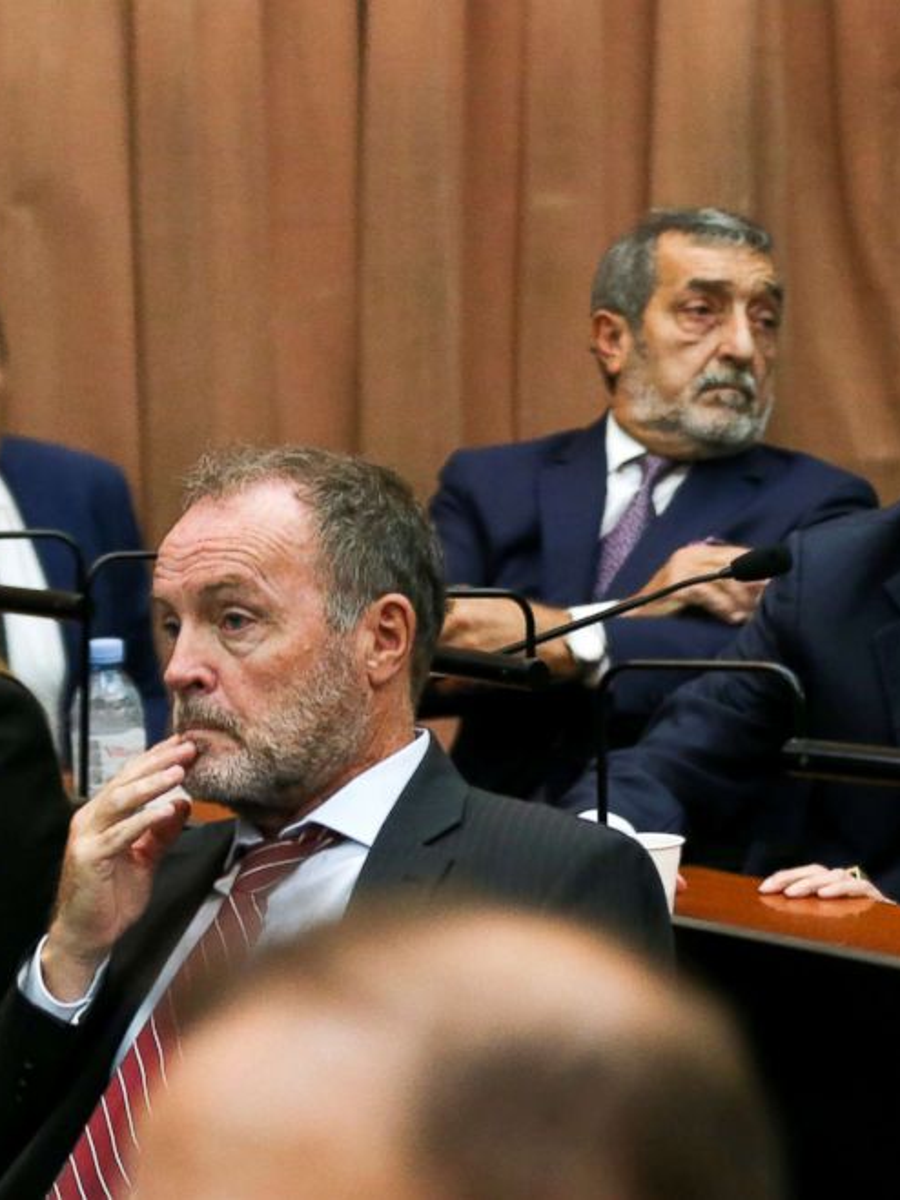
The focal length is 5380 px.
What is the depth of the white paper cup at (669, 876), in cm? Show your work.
Edges: (640, 833), (674, 911)
Physical span parallel to the image plane ≈ 8.9 cm
Apparent span = √((674 − 640)² + (911 − 833)²) = 85 px
Depth = focal length × physical span / apparent span = 5380 × 8.9 / 85 = 563.3 cm
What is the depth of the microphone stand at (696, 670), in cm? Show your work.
Edges: (589, 815), (803, 691)
Physical span parallel to the image plane ≈ 23.8 cm
Apparent span = √((803 − 589)² + (815 − 691)²) = 247 px
Depth = focal length × physical span / apparent span = 5380 × 23.8 / 247 = 518.4 cm
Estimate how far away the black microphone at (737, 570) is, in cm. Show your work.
Edges: (500, 649), (792, 559)
Physical span parallel to the image plane ≈ 35.4 cm
Apparent span = √((792 − 500)² + (649 − 559)²) = 306 px
Depth = focal length × physical span / apparent span = 5380 × 35.4 / 306 = 622.4 cm
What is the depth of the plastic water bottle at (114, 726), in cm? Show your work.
Edges: (94, 638), (113, 777)
Physical span parallel to the image plane ≈ 20.8 cm
Apparent span = √((113 − 94)² + (777 − 638)²) = 140 px
Depth = focal length × physical span / apparent span = 5380 × 20.8 / 140 = 799.3 cm
